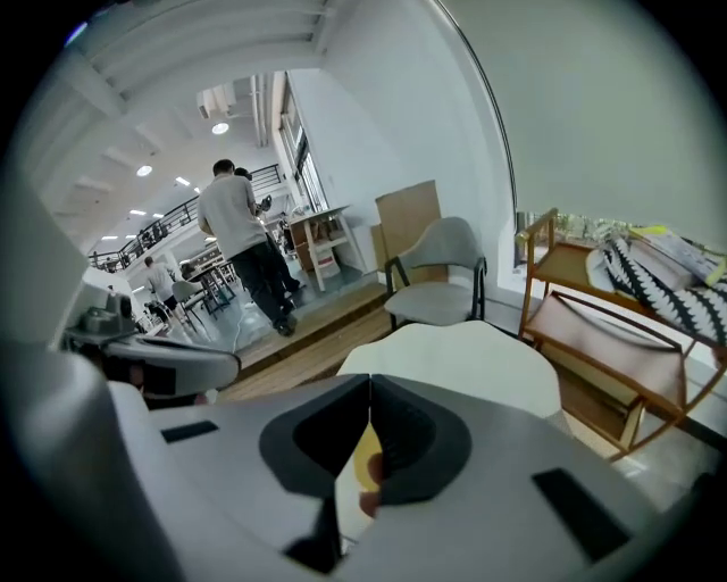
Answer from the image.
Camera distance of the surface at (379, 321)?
53.3 inches.
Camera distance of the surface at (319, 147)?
71.6 inches.
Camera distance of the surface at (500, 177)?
23.5 inches.
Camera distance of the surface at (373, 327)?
51.5 inches.
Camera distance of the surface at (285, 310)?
62.0 inches.
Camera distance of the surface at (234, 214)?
43.1 inches.
